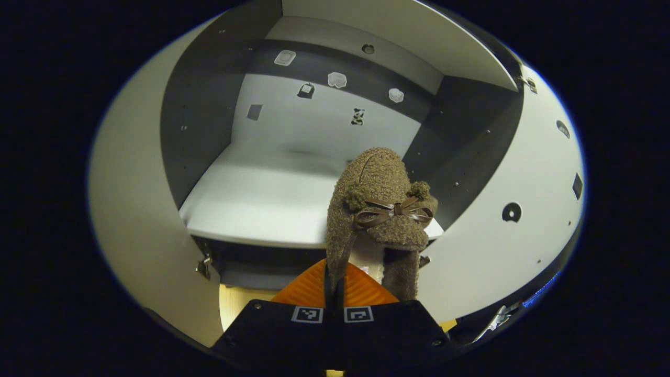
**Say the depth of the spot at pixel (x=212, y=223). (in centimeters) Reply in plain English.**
The camera sees the spot at pixel (x=212, y=223) at a depth of 16.5 centimeters.

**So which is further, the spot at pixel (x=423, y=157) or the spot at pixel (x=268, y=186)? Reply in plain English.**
Given the spot at pixel (x=423, y=157) and the spot at pixel (x=268, y=186), the farther one from the lens is the spot at pixel (x=423, y=157).

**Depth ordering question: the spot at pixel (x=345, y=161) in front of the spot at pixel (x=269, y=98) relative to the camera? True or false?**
False.

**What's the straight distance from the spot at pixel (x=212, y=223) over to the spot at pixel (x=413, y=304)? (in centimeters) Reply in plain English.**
The spot at pixel (x=212, y=223) and the spot at pixel (x=413, y=304) sit about 22.1 centimeters from each other.

